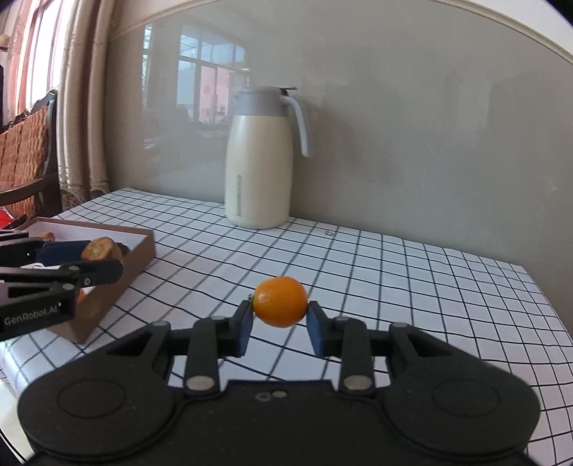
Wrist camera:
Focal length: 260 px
[request] How far away from the viewer does the slippery kumquat at pixel 280,302 sit in centimeters?
[reply] 13.9 centimetres
[request] How far away from the viewer does the surface at 412,298 sit in centimeters?
[reply] 35.1 centimetres
[request] How far away from the viewer does the surface at 354,179 sit in centimeters?
[reply] 53.8 centimetres
[request] How far away from the viewer does the surface at 363,150 sit in centimeters?
[reply] 50.7 centimetres
[request] How far away from the viewer does the surface at 259,231 sit in centimeters?
[reply] 52.2 centimetres
